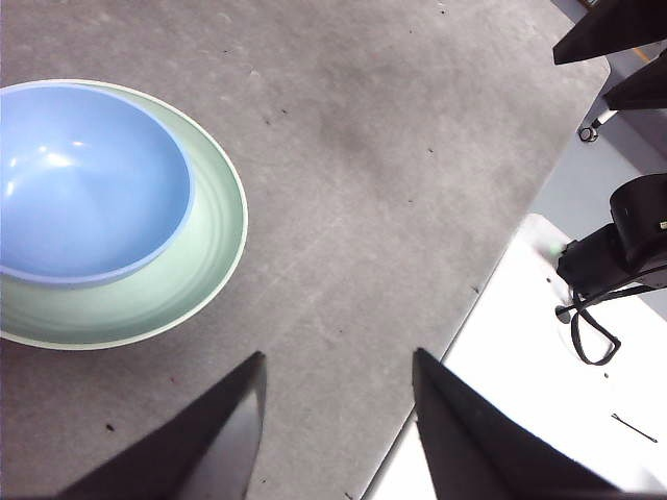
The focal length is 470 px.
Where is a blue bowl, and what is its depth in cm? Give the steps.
Pixel: (98, 184)
Opposite edges: (96, 90), (96, 282)
Apparent size = 282 - 90 = 192 px
Physical size ≈ 12.3 cm
Depth = focal length × physical size / apparent size = 470 × 12.3 / 192 = 30.1 cm
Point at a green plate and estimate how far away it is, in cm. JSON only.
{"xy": [126, 311], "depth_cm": 29.6}
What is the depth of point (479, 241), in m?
0.48
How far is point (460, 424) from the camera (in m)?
0.08
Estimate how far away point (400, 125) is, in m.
0.51
